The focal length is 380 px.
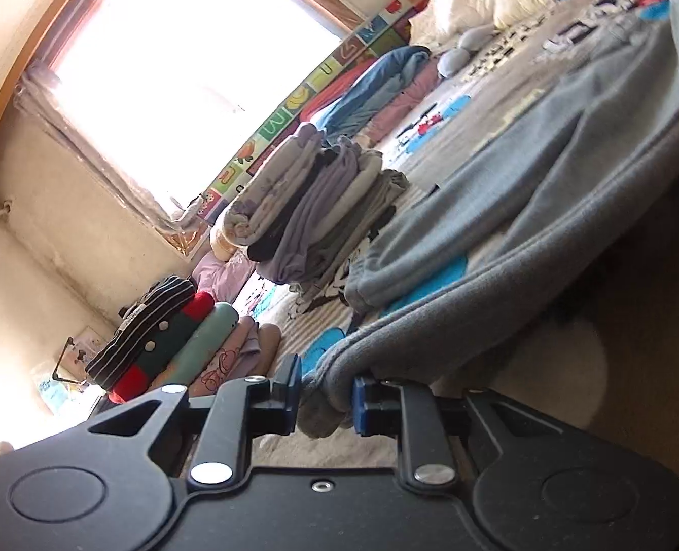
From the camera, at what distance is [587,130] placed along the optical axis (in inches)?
8.34

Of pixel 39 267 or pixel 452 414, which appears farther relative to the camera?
pixel 39 267

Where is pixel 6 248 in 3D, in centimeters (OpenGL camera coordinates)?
(-205.8, 16.7, -165.9)

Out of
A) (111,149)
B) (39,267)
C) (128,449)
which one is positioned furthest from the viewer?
(39,267)

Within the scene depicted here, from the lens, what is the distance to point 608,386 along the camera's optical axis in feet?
0.42

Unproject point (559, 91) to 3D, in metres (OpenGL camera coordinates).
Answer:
(0.230, 0.190, -0.310)

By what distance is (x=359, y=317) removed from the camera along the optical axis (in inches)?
15.00

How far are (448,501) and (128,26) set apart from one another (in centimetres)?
239.4

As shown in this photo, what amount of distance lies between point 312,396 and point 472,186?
29.3cm

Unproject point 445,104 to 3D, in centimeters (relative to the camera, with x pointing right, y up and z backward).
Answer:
(25.4, 40.5, -80.8)

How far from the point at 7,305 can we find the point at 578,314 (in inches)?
89.97

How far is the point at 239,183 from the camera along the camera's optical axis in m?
1.77

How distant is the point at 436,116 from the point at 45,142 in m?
2.17

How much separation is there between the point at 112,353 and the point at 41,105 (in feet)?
6.66

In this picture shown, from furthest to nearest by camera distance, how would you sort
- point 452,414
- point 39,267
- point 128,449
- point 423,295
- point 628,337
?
point 39,267 > point 423,295 > point 628,337 > point 452,414 > point 128,449

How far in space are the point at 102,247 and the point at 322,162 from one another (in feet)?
6.13

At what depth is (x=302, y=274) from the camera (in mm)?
577

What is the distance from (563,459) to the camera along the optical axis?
59 millimetres

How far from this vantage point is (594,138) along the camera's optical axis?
0.684 ft

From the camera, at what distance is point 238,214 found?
22.39 inches

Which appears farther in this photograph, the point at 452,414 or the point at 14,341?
the point at 14,341

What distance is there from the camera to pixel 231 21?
1.61 metres

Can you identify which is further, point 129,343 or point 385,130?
point 385,130
